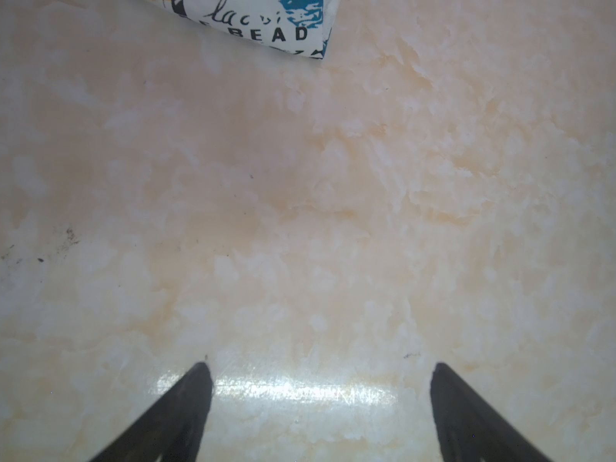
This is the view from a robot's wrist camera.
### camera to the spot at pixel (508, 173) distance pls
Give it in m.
0.246 m.

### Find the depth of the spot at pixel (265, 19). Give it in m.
0.178 m.

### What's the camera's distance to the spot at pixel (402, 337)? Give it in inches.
8.7 in.

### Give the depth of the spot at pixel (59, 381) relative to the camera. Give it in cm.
17.3 cm.

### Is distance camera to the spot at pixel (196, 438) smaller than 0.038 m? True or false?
False.

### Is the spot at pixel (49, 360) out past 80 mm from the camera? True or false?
True.

